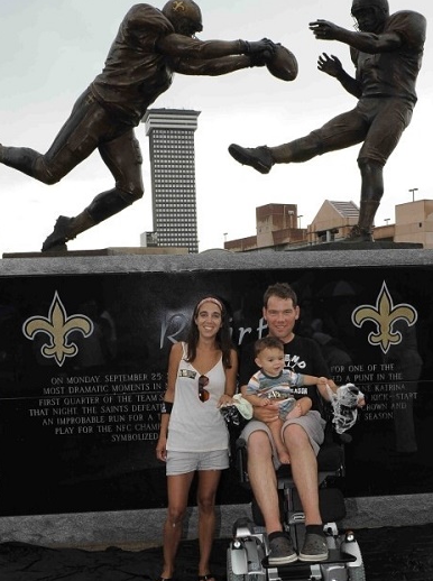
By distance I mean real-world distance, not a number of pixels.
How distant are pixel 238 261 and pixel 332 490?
6.59 ft

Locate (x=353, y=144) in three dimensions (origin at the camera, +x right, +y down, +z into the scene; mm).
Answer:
(1323, -1405, 5753)

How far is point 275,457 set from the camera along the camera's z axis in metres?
3.59

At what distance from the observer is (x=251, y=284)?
192 inches

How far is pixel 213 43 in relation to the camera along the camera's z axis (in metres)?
4.89

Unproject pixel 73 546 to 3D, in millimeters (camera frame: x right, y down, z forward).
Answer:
(-1175, 2106, 4775)

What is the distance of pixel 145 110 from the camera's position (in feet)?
17.8

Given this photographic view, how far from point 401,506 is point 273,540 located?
211 cm

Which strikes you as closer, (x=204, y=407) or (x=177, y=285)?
(x=204, y=407)

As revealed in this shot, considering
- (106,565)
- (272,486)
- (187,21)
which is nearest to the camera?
(272,486)

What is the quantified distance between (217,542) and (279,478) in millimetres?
1495

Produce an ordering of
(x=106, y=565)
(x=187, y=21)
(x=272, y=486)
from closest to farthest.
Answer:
(x=272, y=486) → (x=106, y=565) → (x=187, y=21)

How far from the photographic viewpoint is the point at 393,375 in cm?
497

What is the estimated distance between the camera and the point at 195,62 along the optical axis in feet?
16.2

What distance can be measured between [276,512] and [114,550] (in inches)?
70.1

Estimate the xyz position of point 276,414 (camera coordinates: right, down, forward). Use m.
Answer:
(0.37, 0.76, 3.61)

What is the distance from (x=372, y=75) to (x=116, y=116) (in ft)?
7.80

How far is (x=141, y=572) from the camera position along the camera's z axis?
412 cm

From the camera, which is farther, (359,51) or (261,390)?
(359,51)

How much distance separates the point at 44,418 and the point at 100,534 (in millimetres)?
1066

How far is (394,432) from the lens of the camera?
195 inches

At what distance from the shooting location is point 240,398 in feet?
11.6
